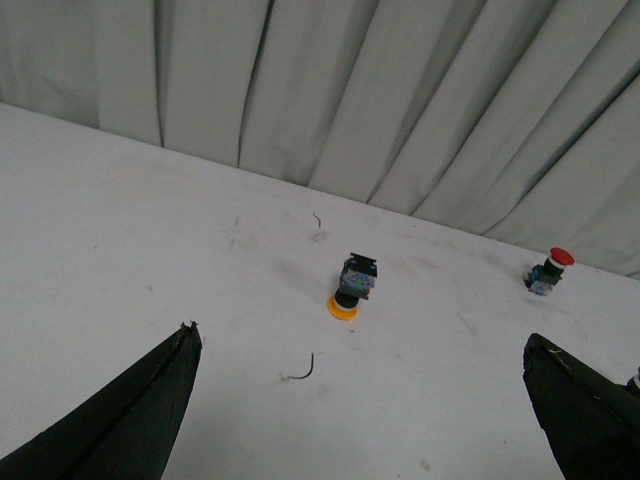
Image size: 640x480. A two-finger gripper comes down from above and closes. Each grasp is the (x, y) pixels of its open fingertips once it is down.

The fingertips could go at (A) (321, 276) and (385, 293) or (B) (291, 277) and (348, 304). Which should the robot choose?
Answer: A

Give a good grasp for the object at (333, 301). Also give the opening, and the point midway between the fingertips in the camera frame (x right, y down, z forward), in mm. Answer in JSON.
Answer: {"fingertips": [[323, 290], [380, 278]], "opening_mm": 83, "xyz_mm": [37, 43, 452]}

